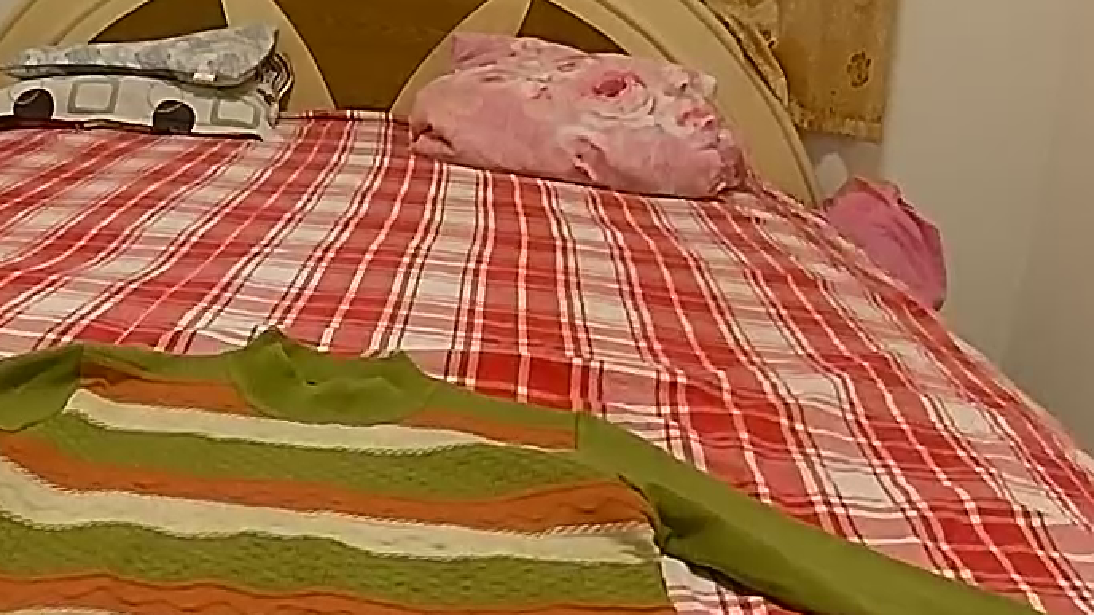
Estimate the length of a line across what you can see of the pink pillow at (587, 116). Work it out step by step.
True size ~ 56.7 cm
Endpoints: (422, 90), (740, 141)
Size in pixels = sqrt((740 - 422)**2 + (141 - 90)**2) = 322 px
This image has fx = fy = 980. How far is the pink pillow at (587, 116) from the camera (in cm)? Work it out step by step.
Depth = focal length * true size / size in pixels = 980 * 56.7 / 322 = 172.6 cm
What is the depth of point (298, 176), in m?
1.427
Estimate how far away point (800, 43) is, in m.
1.895
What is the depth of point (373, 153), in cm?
162.4
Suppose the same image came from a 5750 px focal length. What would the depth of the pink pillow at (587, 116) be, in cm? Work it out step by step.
Depth = focal length * true size / size in pixels = 5750 * 56.7 / 322 = 1012.5 cm
